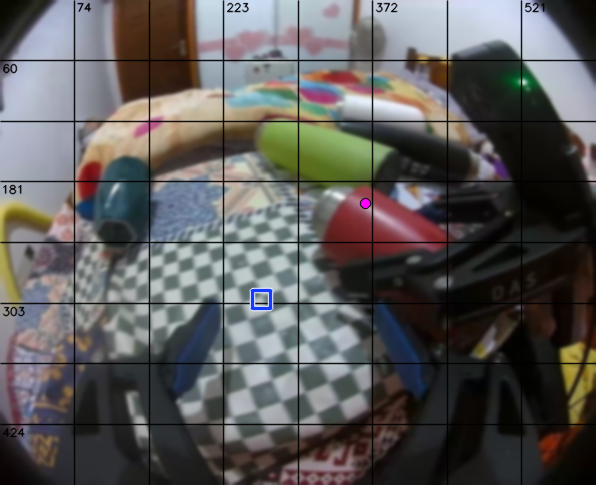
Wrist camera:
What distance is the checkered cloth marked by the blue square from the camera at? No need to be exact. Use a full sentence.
From the viewpoint of this photo, the checkered cloth marked by the blue square is 6 inches away.

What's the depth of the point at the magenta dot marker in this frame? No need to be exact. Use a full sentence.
From where the picture was taken, the point at the magenta dot marker is about 5 inches away.

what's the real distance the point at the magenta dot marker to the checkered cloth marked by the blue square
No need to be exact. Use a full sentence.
The distance from the point at the magenta dot marker to the checkered cloth marked by the blue square is 4 inches.

